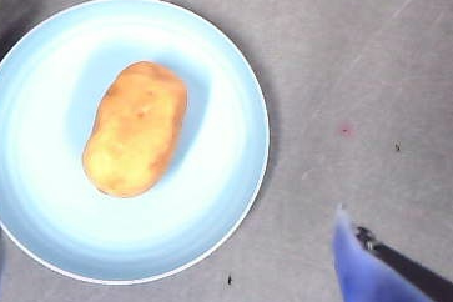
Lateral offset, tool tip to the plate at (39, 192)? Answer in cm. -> left: 9.2
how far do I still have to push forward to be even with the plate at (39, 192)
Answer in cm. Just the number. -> 23.5
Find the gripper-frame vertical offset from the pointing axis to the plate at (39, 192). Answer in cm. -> down: 11.2
